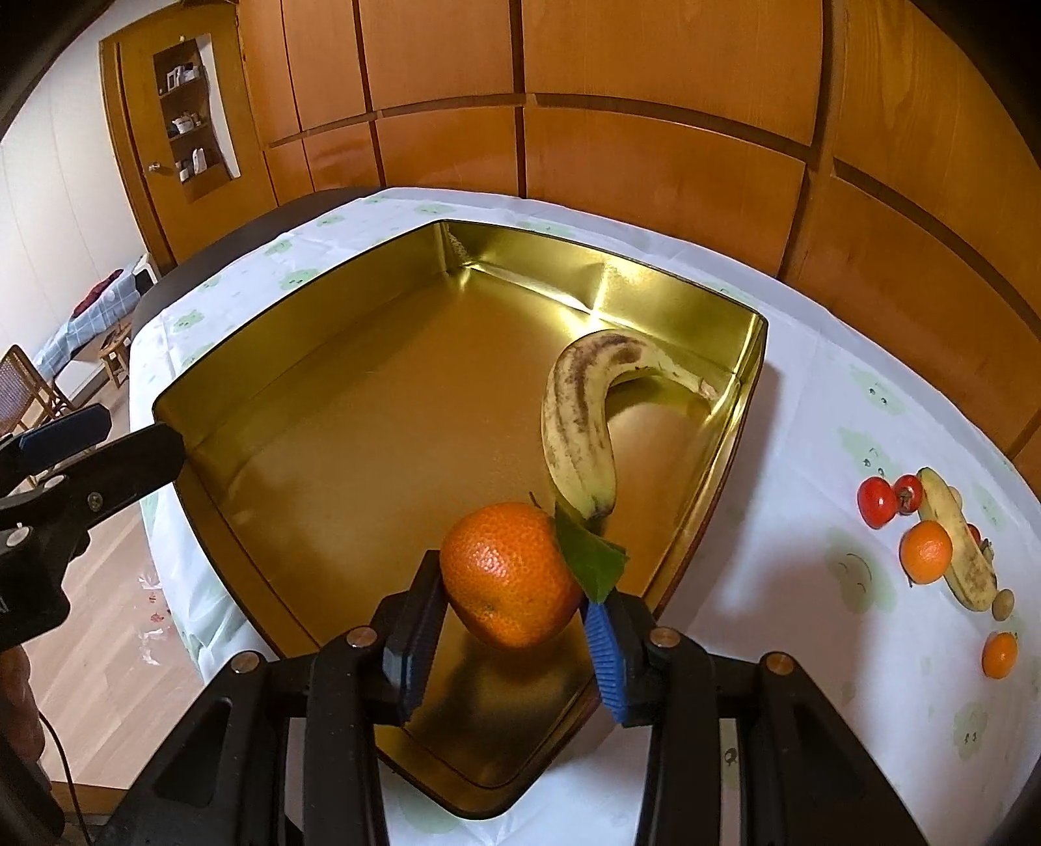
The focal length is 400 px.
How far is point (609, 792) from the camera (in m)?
0.108
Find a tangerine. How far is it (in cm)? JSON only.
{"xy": [511, 572], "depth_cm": 9.5}
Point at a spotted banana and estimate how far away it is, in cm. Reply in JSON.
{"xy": [578, 423], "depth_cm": 17.7}
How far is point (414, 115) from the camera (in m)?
0.496
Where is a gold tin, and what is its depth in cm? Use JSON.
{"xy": [273, 313], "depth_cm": 22.8}
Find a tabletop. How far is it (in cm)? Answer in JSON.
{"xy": [814, 456], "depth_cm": 20.2}
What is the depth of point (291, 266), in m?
0.409
